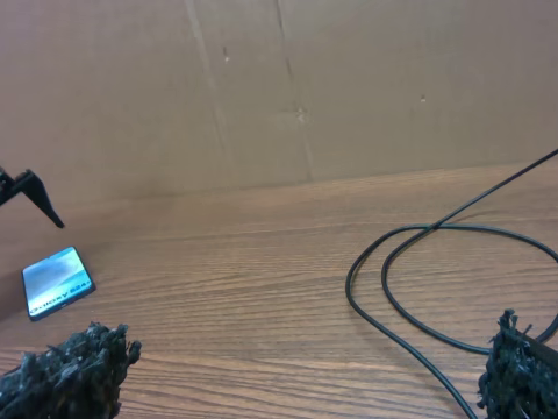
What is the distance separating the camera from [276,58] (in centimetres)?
57.8

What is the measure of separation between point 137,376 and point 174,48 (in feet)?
1.608

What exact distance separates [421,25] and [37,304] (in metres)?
0.612

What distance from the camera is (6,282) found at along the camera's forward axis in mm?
576

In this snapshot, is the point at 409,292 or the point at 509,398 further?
the point at 409,292

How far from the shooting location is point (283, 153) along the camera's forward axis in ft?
2.125

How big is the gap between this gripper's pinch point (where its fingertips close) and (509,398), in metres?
0.048

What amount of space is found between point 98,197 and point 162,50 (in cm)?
35.3

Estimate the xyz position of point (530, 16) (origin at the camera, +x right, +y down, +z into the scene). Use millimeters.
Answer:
(326, -250, 458)

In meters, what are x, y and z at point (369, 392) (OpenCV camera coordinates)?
(0.067, 0.136, 0.275)

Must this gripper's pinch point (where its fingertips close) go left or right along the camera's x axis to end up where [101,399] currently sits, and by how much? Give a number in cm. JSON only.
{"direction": "left", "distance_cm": 4.7}

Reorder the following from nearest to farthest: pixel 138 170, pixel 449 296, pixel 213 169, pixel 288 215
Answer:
pixel 449 296 < pixel 288 215 < pixel 213 169 < pixel 138 170

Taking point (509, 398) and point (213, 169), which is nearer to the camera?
point (509, 398)

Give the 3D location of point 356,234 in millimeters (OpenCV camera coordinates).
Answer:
(98, 32, 471)

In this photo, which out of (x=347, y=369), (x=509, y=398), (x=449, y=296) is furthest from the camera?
(x=449, y=296)

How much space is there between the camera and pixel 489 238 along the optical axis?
0.400 metres

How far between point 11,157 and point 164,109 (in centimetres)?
39.7

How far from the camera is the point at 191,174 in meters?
0.721

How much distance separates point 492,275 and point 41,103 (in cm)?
80.7

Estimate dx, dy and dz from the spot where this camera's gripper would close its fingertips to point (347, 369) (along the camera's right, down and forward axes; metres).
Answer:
(0.047, 0.094, 0.204)

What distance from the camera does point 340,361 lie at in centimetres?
30.8

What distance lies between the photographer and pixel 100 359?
0.284 feet

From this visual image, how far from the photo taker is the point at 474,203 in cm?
46.8

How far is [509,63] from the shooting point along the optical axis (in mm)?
488

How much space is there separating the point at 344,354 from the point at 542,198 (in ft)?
1.090

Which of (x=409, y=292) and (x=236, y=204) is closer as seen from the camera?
(x=409, y=292)

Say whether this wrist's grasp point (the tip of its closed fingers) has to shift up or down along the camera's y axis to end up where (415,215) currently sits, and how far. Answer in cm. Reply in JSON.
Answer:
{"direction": "up", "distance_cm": 2.6}
